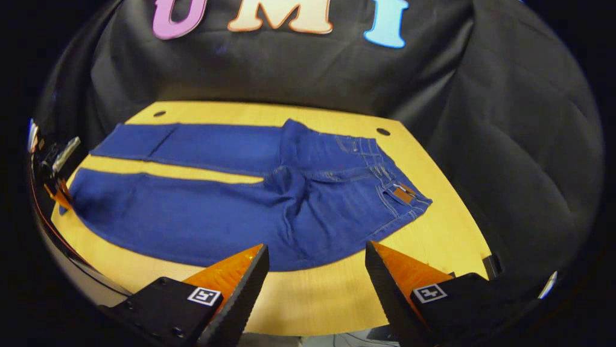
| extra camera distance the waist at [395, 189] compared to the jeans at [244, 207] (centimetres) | 6.0 |
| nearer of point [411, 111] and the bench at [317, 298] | bench at [317, 298] |
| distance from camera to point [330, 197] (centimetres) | 35.5 |
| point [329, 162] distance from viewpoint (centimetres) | 43.0 |
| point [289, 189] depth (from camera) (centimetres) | 33.4 |
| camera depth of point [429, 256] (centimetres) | 26.4 |
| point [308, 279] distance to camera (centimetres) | 23.1 |
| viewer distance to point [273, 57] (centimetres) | 55.9 |
